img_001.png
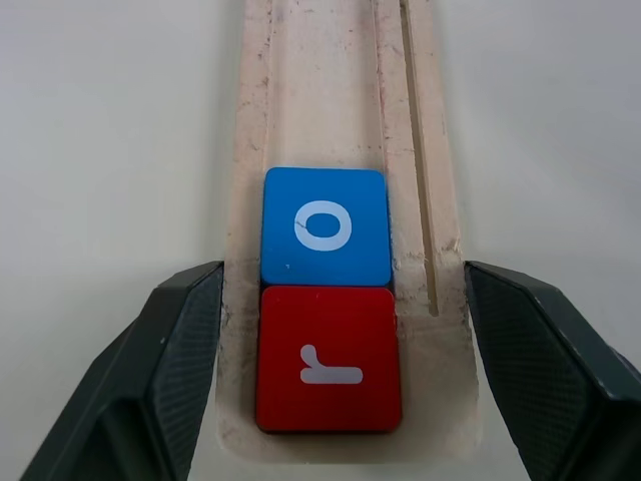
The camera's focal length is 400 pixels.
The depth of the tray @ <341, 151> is four inches.
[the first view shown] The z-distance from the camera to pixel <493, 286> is three inches.
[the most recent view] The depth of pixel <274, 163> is four inches.
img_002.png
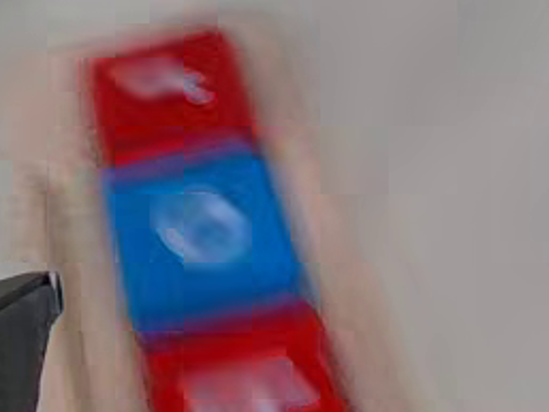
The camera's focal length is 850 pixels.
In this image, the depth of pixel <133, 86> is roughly seven inches.
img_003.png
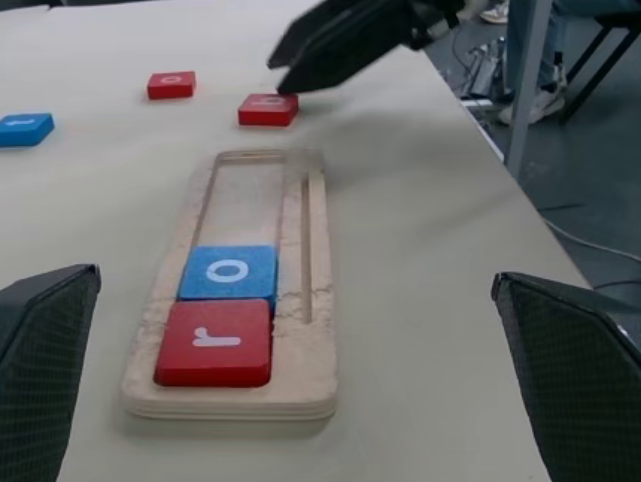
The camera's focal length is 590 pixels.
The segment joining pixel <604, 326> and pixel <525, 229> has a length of seven inches.
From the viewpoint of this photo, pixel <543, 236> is nine inches away.
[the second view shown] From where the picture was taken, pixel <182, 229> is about six inches away.
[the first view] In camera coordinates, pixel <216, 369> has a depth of four inches.
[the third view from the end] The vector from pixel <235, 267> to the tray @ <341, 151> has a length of two inches.
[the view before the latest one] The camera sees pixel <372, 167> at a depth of six inches.
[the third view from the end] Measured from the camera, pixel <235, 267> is four inches away.
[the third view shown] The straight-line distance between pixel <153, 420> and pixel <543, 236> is six inches.
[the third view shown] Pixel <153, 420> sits six inches from the camera.
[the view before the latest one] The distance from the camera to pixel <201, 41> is seven inches.
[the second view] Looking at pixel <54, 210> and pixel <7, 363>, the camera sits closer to pixel <7, 363>.
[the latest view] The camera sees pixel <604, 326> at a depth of three inches.
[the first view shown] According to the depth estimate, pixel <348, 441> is three inches from the camera.
